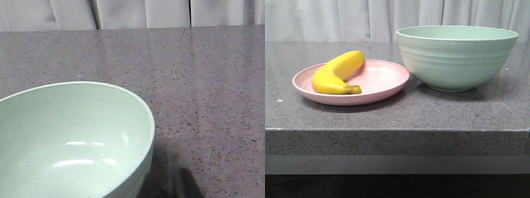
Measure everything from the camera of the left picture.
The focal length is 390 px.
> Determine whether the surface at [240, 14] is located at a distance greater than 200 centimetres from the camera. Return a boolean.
False
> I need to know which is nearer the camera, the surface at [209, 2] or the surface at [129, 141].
The surface at [129, 141].
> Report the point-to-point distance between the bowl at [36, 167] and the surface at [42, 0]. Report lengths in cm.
47.8 centimetres.
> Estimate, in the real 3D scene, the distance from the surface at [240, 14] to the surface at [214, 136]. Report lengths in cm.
35.5 centimetres.
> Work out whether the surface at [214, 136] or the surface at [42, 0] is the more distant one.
The surface at [42, 0].
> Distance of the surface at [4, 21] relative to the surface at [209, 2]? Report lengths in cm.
43.9 centimetres.
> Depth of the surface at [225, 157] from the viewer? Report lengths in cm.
44.3 centimetres.
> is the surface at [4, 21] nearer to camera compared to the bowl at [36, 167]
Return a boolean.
False
